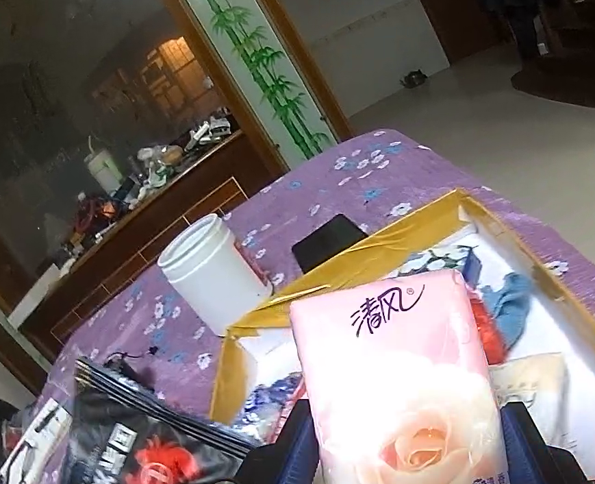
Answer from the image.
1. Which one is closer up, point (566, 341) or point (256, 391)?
Point (566, 341) is nearer the lens.
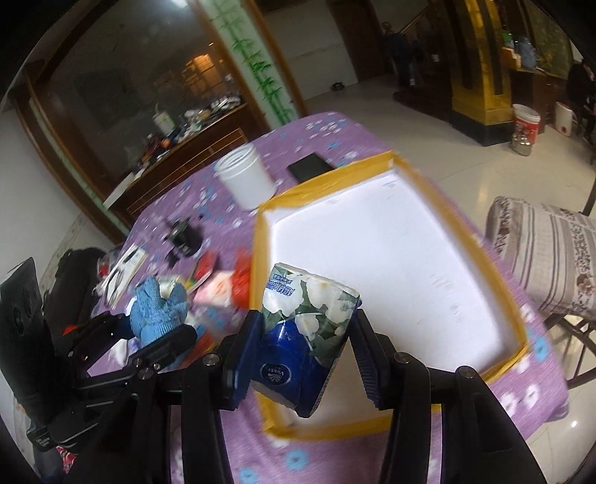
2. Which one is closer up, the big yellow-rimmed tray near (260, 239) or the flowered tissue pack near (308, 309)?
The flowered tissue pack is nearer the lens.
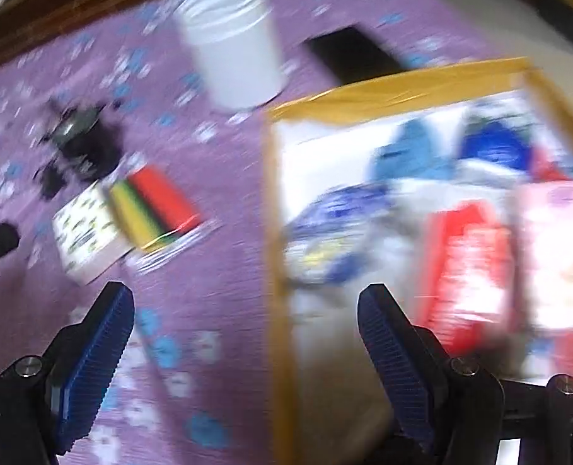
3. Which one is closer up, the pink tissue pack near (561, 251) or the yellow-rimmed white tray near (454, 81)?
The pink tissue pack is nearer the lens.
